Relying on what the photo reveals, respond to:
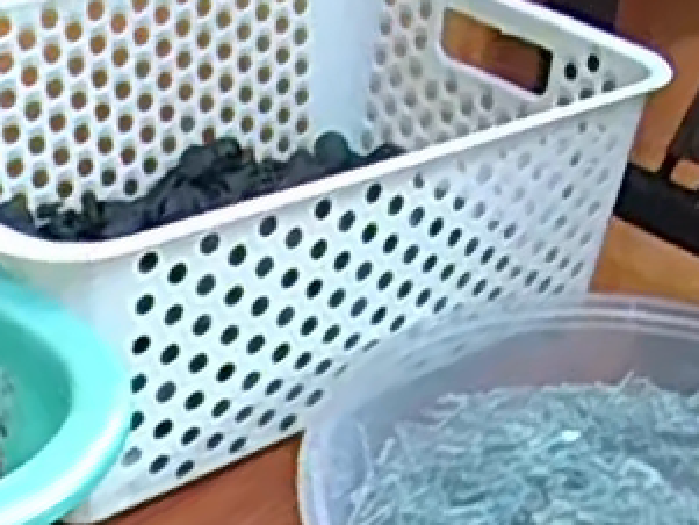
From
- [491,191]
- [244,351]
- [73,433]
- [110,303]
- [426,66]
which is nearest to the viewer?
[73,433]

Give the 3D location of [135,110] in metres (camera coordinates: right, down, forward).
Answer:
(-0.094, -0.067, 0.649)

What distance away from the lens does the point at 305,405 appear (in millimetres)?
514

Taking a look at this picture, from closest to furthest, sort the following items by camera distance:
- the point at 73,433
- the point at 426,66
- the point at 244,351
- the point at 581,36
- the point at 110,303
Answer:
the point at 73,433 → the point at 110,303 → the point at 244,351 → the point at 581,36 → the point at 426,66

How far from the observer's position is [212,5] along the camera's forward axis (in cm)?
65.8

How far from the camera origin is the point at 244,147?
2.283ft

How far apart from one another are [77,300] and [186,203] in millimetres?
208

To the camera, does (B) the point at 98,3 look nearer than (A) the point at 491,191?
No

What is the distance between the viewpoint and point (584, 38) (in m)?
0.609

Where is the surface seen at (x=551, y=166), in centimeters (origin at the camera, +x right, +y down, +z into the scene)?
(7.7, -3.7, 54.8)

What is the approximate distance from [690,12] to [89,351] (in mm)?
844

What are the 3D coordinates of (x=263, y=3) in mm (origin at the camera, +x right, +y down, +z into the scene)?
(-40, -121, 681)

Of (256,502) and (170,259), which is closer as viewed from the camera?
(170,259)

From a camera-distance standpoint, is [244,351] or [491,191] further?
[491,191]

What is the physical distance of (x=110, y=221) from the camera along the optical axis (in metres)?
0.603

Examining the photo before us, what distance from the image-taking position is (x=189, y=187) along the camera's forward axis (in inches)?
24.94

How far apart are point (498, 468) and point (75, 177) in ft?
0.816

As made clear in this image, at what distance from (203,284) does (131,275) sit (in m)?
0.029

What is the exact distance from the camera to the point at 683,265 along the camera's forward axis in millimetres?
785

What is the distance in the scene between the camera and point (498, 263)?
560 mm

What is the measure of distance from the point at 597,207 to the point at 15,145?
0.798ft

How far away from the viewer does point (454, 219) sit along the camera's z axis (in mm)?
523

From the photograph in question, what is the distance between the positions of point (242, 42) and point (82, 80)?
0.086 meters
